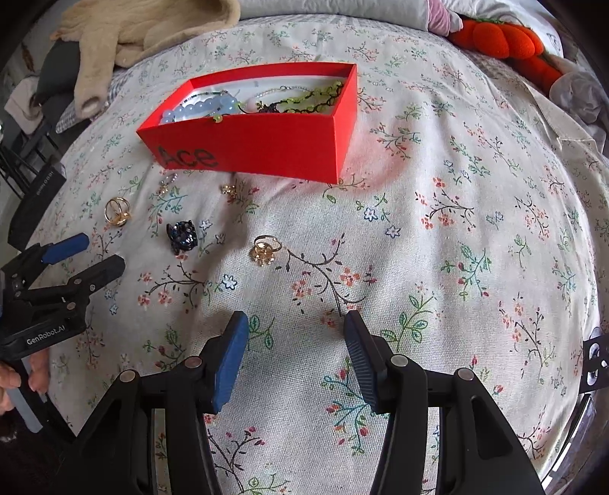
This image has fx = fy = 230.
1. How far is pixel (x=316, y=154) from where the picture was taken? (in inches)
Approximately 5.4 inches
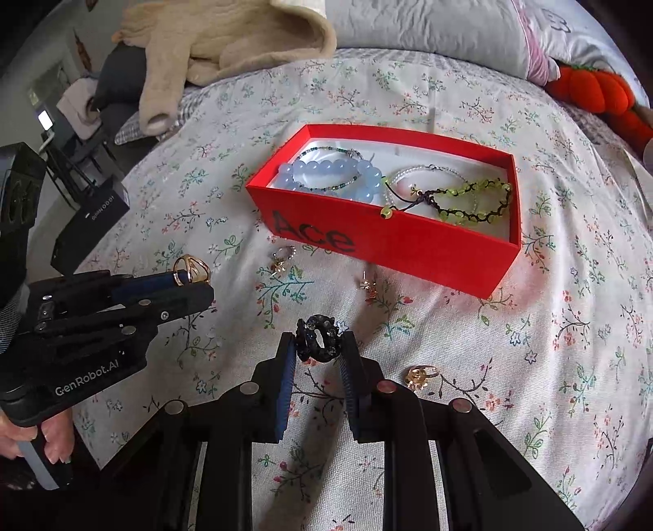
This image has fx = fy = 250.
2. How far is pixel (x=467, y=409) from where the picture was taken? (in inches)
Approximately 2.4 inches
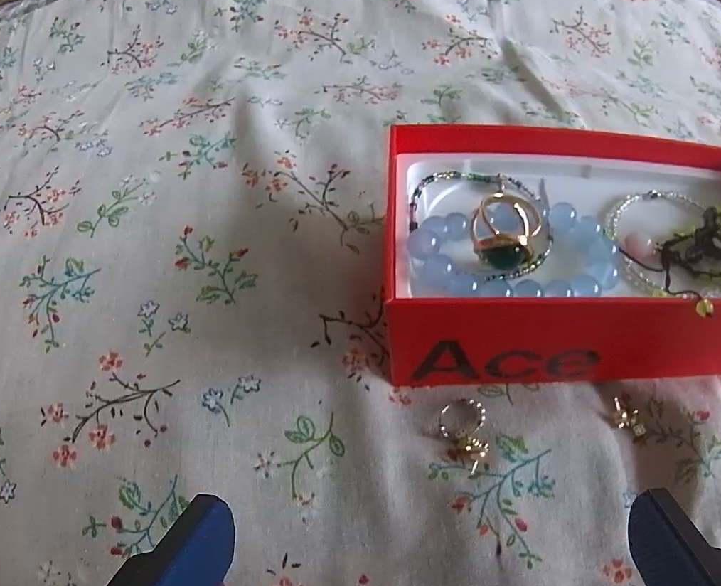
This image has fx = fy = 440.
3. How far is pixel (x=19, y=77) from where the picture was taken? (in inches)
Approximately 15.8 inches
